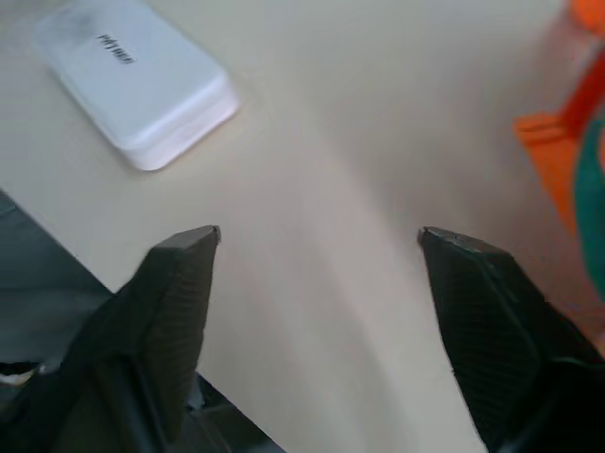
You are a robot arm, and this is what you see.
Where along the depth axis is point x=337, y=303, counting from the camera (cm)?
approx. 18.0 cm
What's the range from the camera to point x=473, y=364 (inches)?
approx. 2.8 in
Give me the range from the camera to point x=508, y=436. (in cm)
approx. 6.3 cm
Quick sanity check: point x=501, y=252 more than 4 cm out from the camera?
yes
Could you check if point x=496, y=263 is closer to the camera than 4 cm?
no
